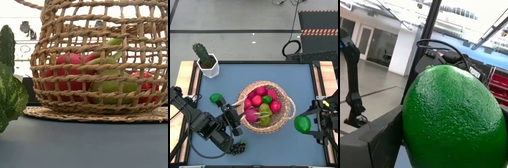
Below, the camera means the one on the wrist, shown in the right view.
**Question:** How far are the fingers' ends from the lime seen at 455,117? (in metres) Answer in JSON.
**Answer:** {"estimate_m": 0.033}

